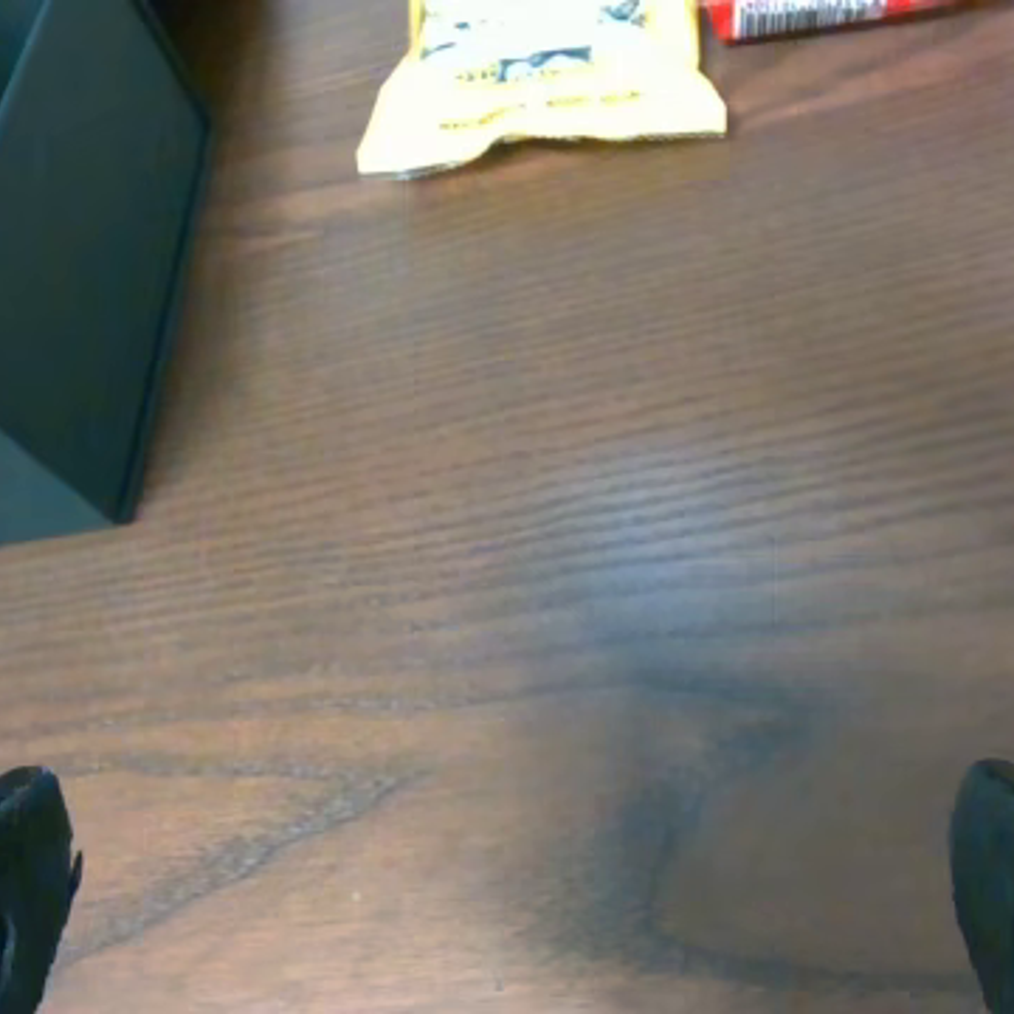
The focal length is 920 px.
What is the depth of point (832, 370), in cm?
22.3
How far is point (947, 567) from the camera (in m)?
0.19
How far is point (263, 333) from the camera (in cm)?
28.0
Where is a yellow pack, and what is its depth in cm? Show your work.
Pixel: (525, 69)
Opposite edges: (384, 87), (711, 87)
Size in pixels = 711 − 384 = 327 px
True size ≈ 10.1 cm
Distance from the camera = focal length × true size ÷ size in pixels = 920 × 10.1 ÷ 327 = 28.4 cm
